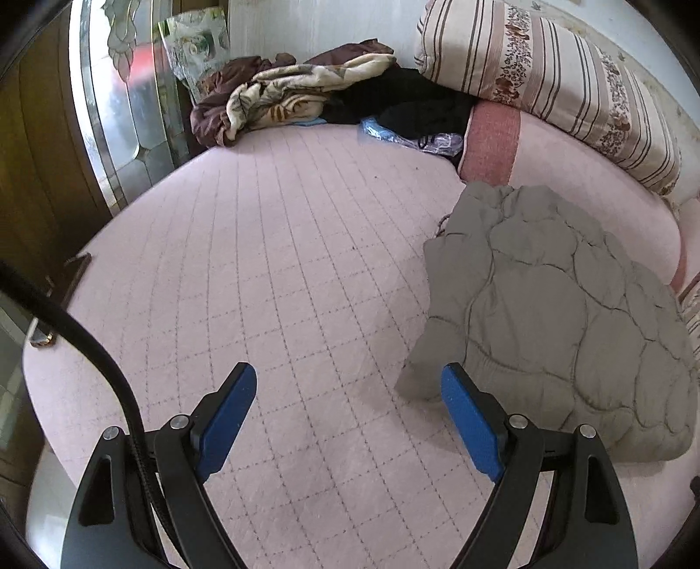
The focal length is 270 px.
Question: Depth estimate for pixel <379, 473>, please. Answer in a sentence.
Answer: The depth is 161 millimeters.

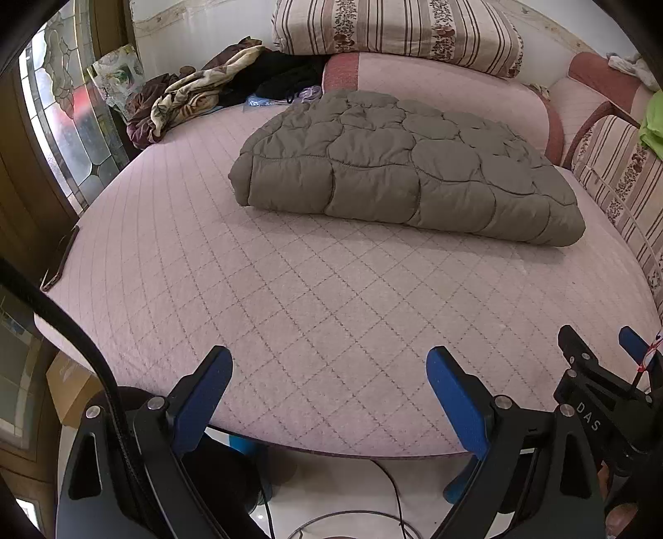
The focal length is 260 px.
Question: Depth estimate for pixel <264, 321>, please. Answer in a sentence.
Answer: The depth is 233 millimeters.

